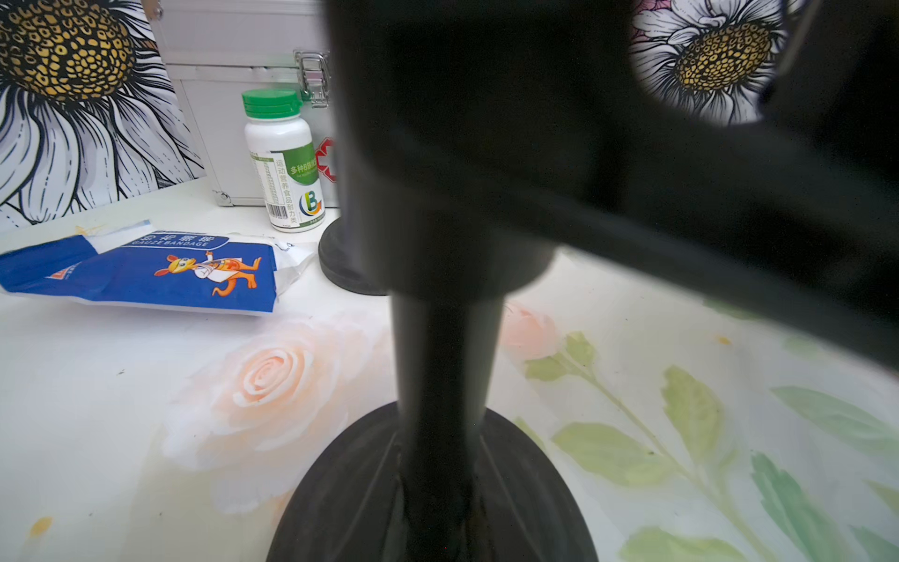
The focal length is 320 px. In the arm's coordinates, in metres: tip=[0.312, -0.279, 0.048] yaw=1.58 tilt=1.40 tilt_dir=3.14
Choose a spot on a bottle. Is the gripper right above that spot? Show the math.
Bottle: at (284, 160)
Spot straight below the gripper: (435, 520)
Error right in the image ≈ -0.129 m
Error up in the image ≈ 0.216 m
Image right, in the arm's axes = (cos(yaw), sin(yaw)) = (cos(1.58), sin(1.58)) = (-0.009, 1.000)
Image up, in the arm's axes = (-sin(yaw), cos(yaw)) = (-1.000, -0.009)
Move = error right * image right + error up * image up = -0.129 * (-0.009, 1.000) + 0.216 * (-1.000, -0.009) = (-0.215, -0.131) m
New position = tip + move = (0.312, -0.279) + (-0.215, -0.131) = (0.097, -0.410) m
Length of the move = sqrt((-0.215)^2 + (-0.131)^2) = 0.252 m
Lined up (within 0.02 m)? 0.252 >= 0.02, so no
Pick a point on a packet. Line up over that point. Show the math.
Packet: at (146, 275)
Spot straight below the gripper: (435, 520)
Error right in the image ≈ -0.176 m
Error up in the image ≈ 0.107 m
Image right, in the arm's axes = (cos(yaw), sin(yaw)) = (cos(1.58), sin(1.58)) = (-0.009, 1.000)
Image up, in the arm's axes = (-sin(yaw), cos(yaw)) = (-1.000, -0.009)
Move = error right * image right + error up * image up = -0.176 * (-0.009, 1.000) + 0.107 * (-1.000, -0.009) = (-0.105, -0.177) m
New position = tip + move = (0.312, -0.279) + (-0.105, -0.177) = (0.207, -0.456) m
Length of the move = sqrt((-0.105)^2 + (-0.177)^2) = 0.206 m
Lined up before moving (within 0.02 m)? 0.206 >= 0.02, so no
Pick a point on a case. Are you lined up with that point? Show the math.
Case: at (232, 54)
Spot straight below the gripper: (435, 520)
Error right in the image ≈ -0.173 m
Error up in the image ≈ 0.264 m
Image right, in the arm's axes = (cos(yaw), sin(yaw)) = (cos(1.58), sin(1.58)) = (-0.009, 1.000)
Image up, in the arm's axes = (-sin(yaw), cos(yaw)) = (-1.000, -0.009)
Move = error right * image right + error up * image up = -0.173 * (-0.009, 1.000) + 0.264 * (-1.000, -0.009) = (-0.262, -0.175) m
New position = tip + move = (0.312, -0.279) + (-0.262, -0.175) = (0.050, -0.454) m
Length of the move = sqrt((-0.262)^2 + (-0.175)^2) = 0.315 m
Lined up (within 0.02 m)? 0.315 >= 0.02, so no
